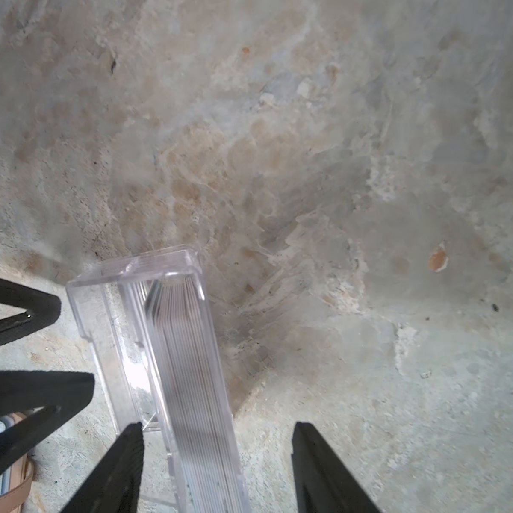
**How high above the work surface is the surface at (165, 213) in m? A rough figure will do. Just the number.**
0.00

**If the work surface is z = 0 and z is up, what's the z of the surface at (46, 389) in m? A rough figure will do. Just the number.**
0.07

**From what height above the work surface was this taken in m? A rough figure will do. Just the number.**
0.15

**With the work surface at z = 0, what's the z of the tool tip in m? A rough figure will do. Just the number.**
0.07

